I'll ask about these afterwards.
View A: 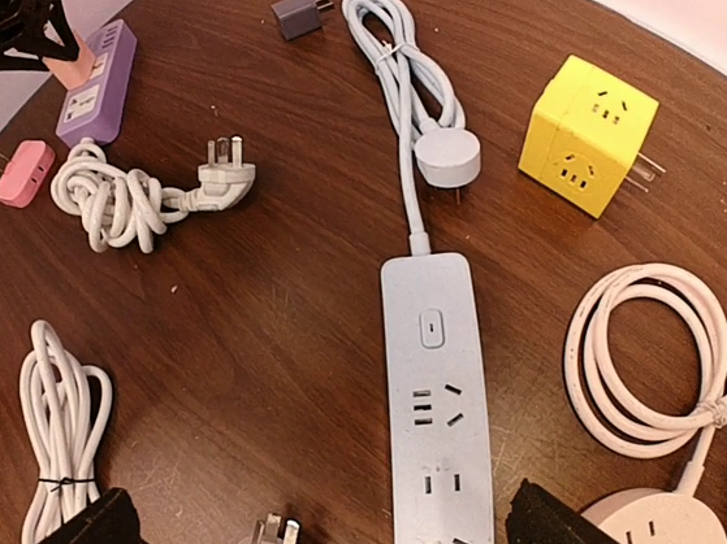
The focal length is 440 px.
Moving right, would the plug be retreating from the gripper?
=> no
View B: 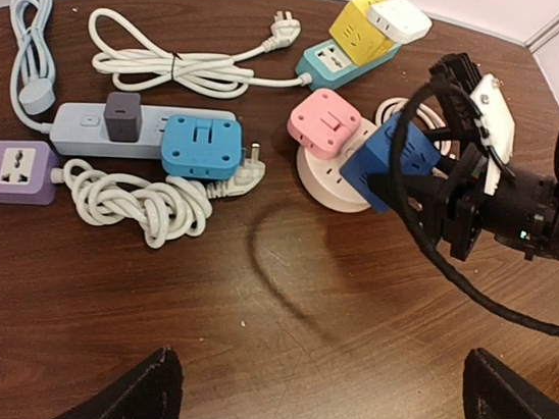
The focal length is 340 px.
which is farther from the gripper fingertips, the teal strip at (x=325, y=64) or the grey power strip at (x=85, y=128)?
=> the teal strip
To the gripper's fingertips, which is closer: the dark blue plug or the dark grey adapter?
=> the dark blue plug
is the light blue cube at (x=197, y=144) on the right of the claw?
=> no
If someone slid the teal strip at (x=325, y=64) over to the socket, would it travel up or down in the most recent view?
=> down
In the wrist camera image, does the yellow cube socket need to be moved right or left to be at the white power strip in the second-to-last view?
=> left
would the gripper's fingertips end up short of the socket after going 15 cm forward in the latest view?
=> yes
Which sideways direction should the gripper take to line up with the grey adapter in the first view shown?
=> left
